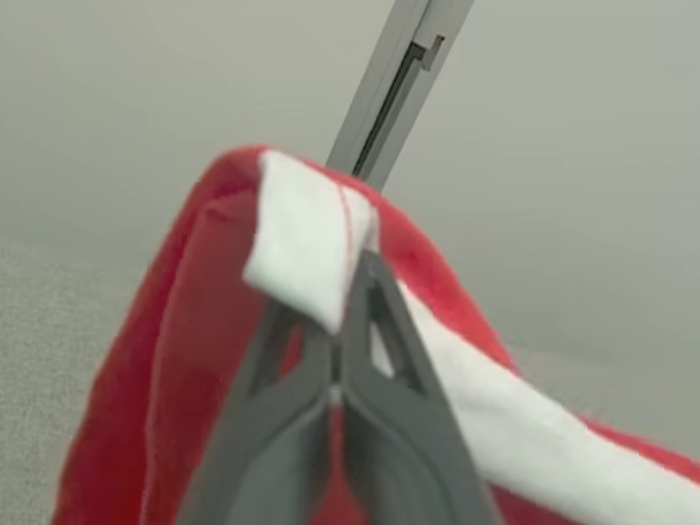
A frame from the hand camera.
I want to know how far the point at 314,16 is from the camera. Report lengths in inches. 26.7 in.
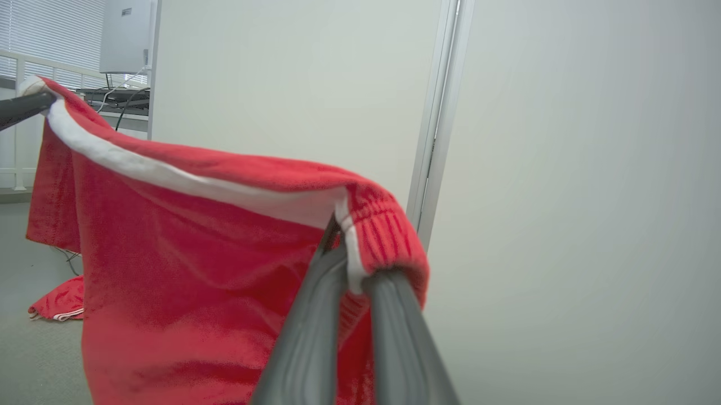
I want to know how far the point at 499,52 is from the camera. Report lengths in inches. 23.0 in.
